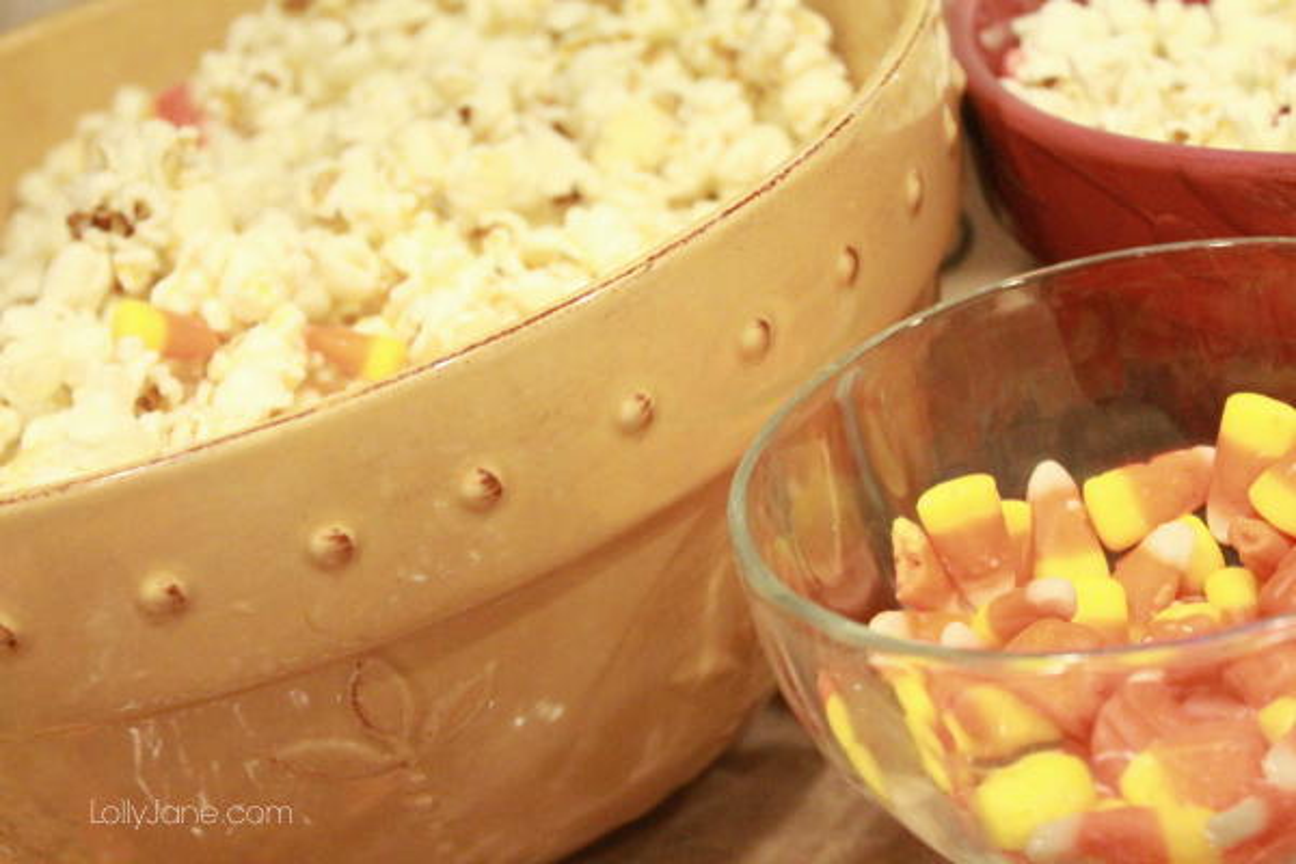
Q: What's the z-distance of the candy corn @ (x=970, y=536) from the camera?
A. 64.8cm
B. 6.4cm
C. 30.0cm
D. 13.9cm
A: C
